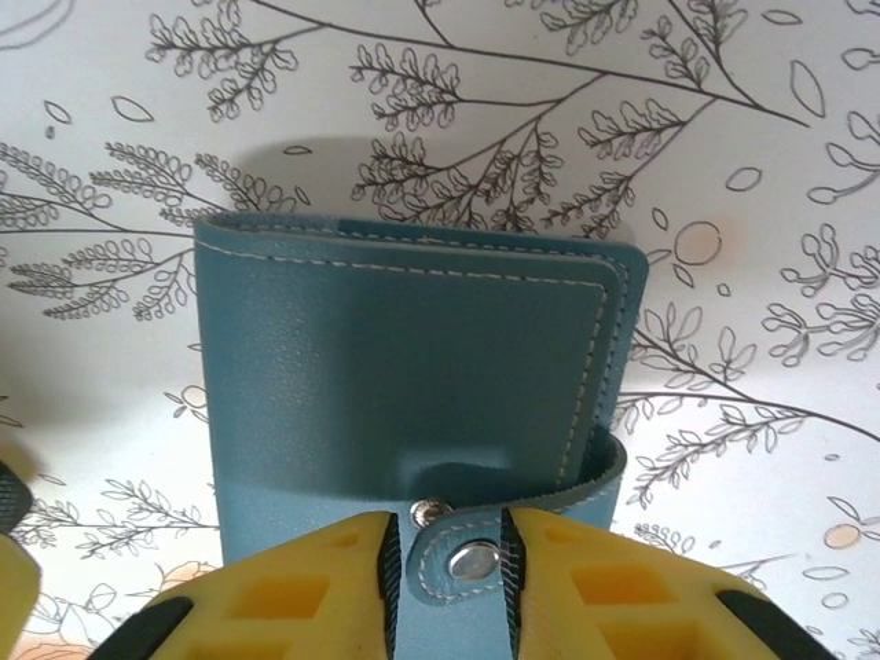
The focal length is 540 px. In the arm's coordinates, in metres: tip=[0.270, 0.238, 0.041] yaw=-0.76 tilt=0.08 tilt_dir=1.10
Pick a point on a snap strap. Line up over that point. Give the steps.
Snap strap: at (462, 557)
Where the gripper would land: (450, 524)
Error right in the image ≈ 0.003 m
Error up in the image ≈ -0.007 m
Image right, in the arm's axes = (cos(yaw), sin(yaw)) = (cos(-0.76), sin(-0.76)) = (0.725, -0.689)
Image up, in the arm's axes = (-sin(yaw), cos(yaw)) = (0.689, 0.725)
Move = error right × image right + error up × image up = 0.003 × (0.725, -0.689) + (-0.007) × (0.689, 0.725) = (-0.003, -0.007) m
Target = tip + move = (0.270, 0.238) + (-0.003, -0.007) = (0.267, 0.231) m
Distance to move = √((-0.003)² + (-0.007)²) = 0.008 m
Lined up before moving (within 0.02 m)? 0.008 < 0.02, so yes
